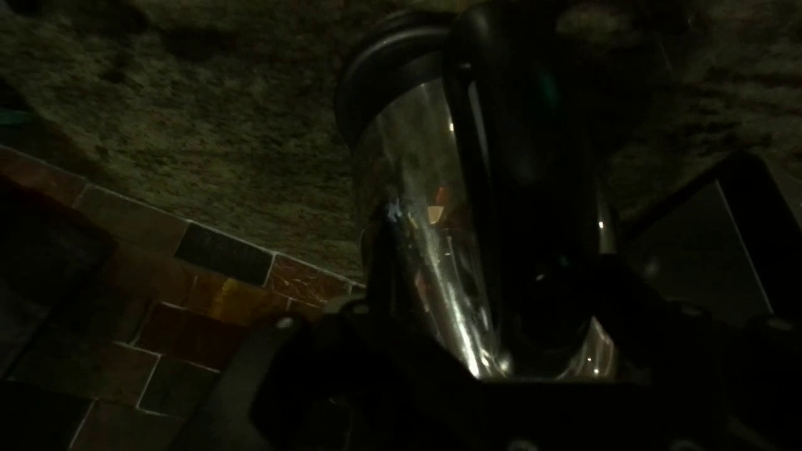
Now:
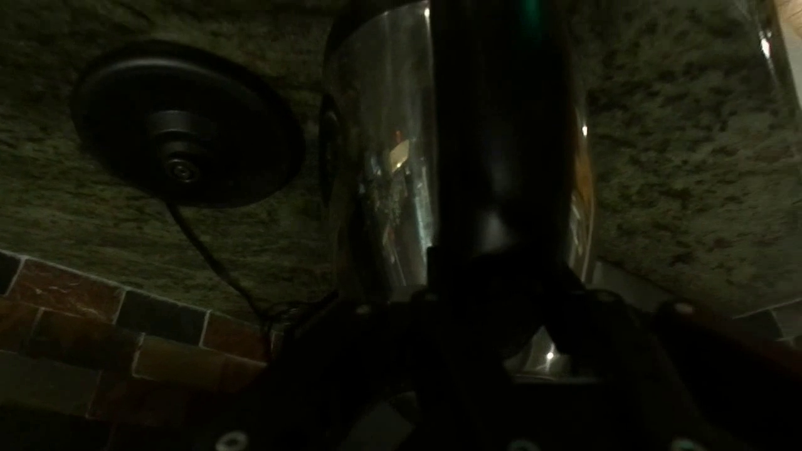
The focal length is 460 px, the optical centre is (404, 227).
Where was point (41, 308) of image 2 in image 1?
[289, 298]
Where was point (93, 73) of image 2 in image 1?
[359, 54]
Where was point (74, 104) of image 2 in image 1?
[339, 90]
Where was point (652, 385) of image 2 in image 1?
on the gripper
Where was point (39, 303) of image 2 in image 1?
[288, 294]
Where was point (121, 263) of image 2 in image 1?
[351, 257]
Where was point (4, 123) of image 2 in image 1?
[276, 121]
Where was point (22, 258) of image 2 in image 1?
[273, 254]
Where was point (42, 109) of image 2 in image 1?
[308, 103]
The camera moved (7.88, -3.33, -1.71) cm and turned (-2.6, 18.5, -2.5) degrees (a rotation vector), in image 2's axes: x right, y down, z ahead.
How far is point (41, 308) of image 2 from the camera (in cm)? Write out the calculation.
Match in image 1: (289, 298)
Lens distortion: small
With the camera's turn undone = (289, 298) rotated by (2.6, -18.5, 2.5) degrees = (109, 276)
Shift in x = 109 - 41 = 68 px
Pixels from centre = 109 - 404 = -295 px
Depth = (focal length · move right - pixels from centre · move ahead) / shift = (460 · 7.88 - (-295) · (-1.71)) / 68 = (3624.8 - 504.45) / 68 = 3120.35 / 68 = 45.9 cm
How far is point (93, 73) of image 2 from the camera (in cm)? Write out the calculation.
Match in image 1: (359, 54)
Lens distortion: small
With the camera's turn undone = (359, 54) rotated by (2.6, -18.5, 2.5) degrees = (205, 8)
Shift in x = 205 - 93 = 112 px
Pixels from centre = 205 - 404 = -199 px
Depth = (focal length · move right - pixels from centre · move ahead) / shift = (460 · 7.88 - (-199) · (-1.71)) / 112 = (3624.8 - 340.29) / 112 = 3284.51 / 112 = 29.3 cm
